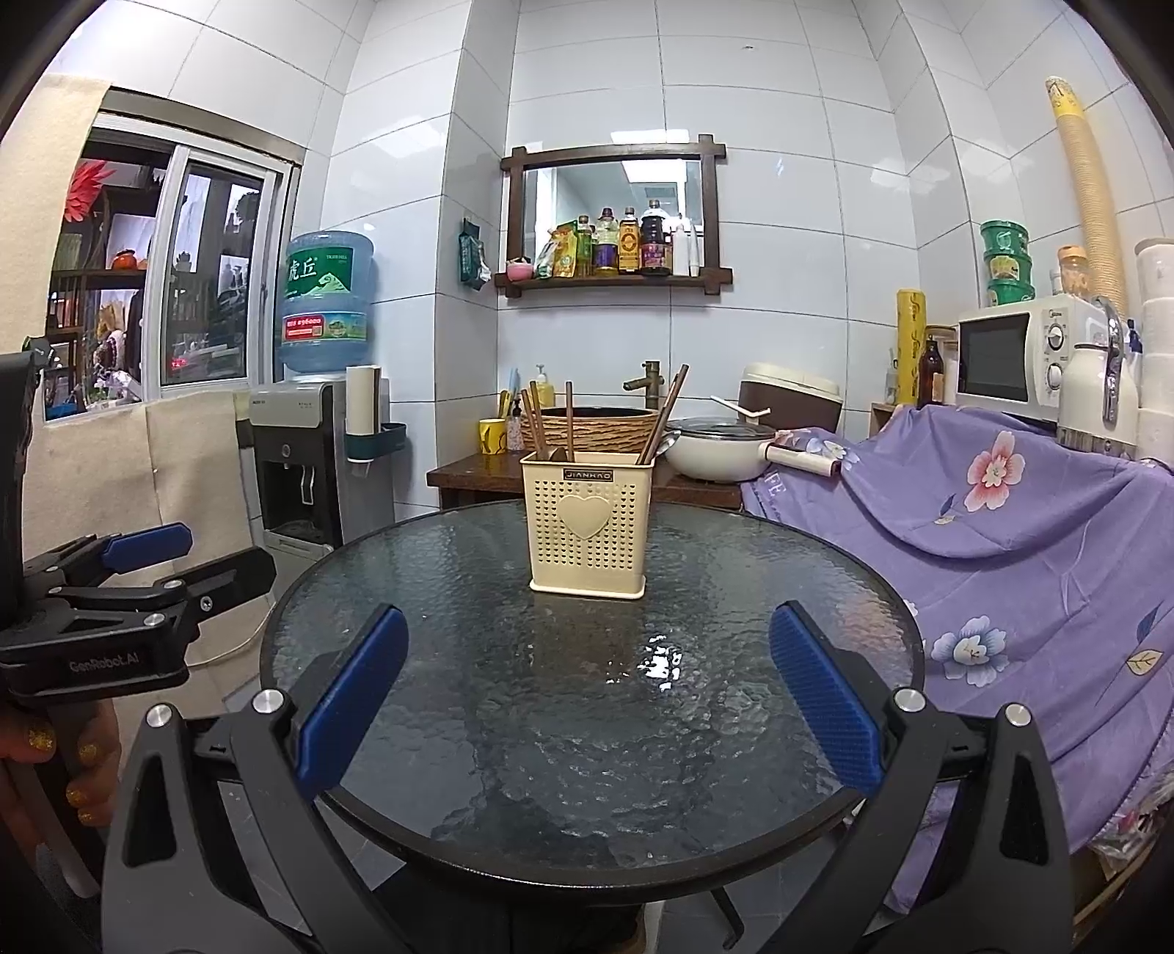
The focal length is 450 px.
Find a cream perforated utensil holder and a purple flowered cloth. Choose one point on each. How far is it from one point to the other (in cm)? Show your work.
Cream perforated utensil holder: pixel (585, 508), depth: about 48.2 cm
Purple flowered cloth: pixel (968, 518), depth: about 59.8 cm
Gap in the image plane: about 69.5 cm
Depth gap = 59.8 - 48.2 = 11.6 cm
Distance = sqrt(gap in the image plane^2 + depth gap^2) = sqrt(69.5^2 + 11.6^2) = 70.5 cm
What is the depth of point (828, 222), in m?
1.171
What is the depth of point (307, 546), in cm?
102.0
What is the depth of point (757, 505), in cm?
95.0
